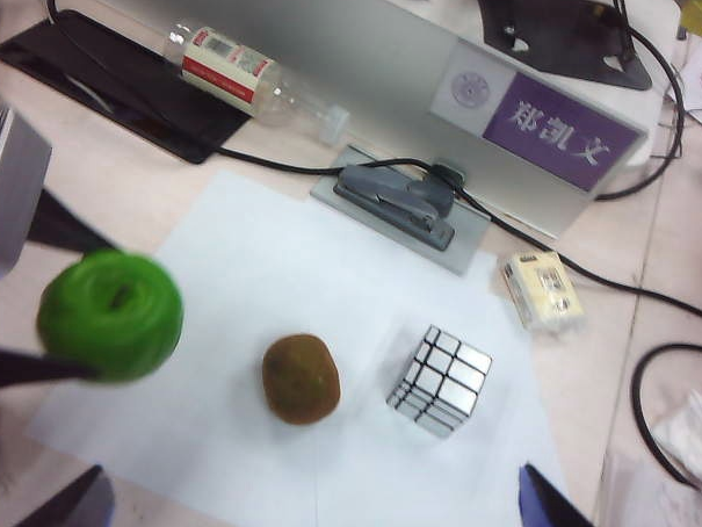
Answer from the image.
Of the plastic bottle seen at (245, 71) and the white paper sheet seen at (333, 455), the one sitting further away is the plastic bottle.
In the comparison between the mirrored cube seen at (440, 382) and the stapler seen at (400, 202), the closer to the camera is the mirrored cube.
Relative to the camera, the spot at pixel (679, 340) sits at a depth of 55 cm.
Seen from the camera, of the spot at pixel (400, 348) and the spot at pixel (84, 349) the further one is the spot at pixel (400, 348).
